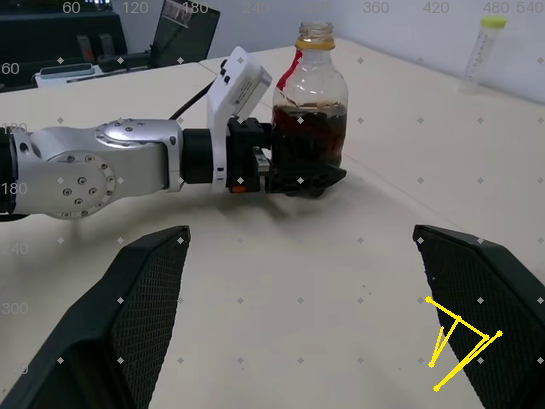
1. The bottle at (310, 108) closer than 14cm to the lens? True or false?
false
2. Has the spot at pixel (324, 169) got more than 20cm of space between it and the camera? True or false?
true
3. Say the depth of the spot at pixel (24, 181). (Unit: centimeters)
21.4cm
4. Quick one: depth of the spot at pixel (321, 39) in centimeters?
25.9cm
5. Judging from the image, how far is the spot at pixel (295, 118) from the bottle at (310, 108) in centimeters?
1.4cm
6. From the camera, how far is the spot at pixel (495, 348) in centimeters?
6.7cm
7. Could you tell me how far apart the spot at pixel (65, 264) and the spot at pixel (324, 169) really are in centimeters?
23.0cm
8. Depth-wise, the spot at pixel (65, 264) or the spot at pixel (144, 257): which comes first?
the spot at pixel (144, 257)
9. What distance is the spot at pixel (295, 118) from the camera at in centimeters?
27.6cm
